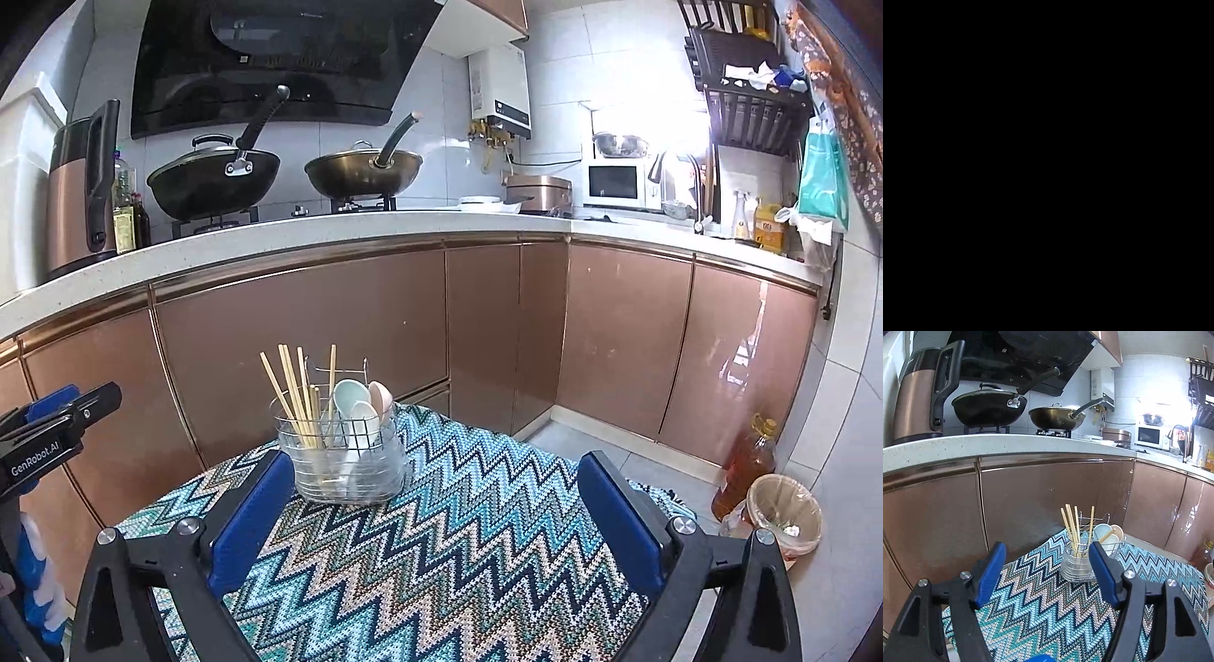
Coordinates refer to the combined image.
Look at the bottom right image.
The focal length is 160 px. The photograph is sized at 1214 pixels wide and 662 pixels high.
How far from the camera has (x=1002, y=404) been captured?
0.467 meters

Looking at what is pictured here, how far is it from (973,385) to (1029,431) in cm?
51.1

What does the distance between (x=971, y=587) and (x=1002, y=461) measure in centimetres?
31.9

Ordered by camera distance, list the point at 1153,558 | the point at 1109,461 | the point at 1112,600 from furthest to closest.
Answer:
the point at 1109,461 > the point at 1153,558 > the point at 1112,600

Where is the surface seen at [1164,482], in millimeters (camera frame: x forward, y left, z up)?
(940, -882, 118)

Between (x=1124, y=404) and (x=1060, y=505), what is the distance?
1.690m

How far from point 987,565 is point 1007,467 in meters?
0.306

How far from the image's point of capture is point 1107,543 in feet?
1.112

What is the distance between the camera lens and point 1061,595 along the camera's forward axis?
0.316 m

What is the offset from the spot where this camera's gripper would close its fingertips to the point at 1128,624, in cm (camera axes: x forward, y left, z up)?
(-8.8, -3.4, -1.2)

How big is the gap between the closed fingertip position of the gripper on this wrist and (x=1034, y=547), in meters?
0.417

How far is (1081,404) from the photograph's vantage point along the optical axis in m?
1.319

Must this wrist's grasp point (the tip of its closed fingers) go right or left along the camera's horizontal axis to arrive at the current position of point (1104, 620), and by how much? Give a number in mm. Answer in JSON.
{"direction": "right", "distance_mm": 123}

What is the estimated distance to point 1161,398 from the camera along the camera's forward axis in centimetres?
112.6

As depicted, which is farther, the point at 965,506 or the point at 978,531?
the point at 978,531

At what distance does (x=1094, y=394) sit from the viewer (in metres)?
1.305

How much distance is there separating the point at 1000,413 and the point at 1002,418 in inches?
1.12

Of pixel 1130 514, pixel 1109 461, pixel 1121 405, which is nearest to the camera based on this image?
pixel 1109 461

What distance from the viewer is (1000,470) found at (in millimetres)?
354

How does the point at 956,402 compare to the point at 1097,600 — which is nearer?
the point at 1097,600

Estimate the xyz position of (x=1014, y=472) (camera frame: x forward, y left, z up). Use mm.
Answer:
(381, 86, 62)

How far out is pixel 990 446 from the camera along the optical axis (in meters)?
0.312

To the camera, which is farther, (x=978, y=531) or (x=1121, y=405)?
(x=1121, y=405)

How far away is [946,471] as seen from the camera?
263 millimetres

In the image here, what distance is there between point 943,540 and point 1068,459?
1.457 ft

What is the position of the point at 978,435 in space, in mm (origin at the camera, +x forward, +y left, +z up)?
(286, 145, 129)

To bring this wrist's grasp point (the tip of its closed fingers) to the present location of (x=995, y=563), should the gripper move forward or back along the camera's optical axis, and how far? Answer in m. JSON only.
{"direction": "back", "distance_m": 0.033}
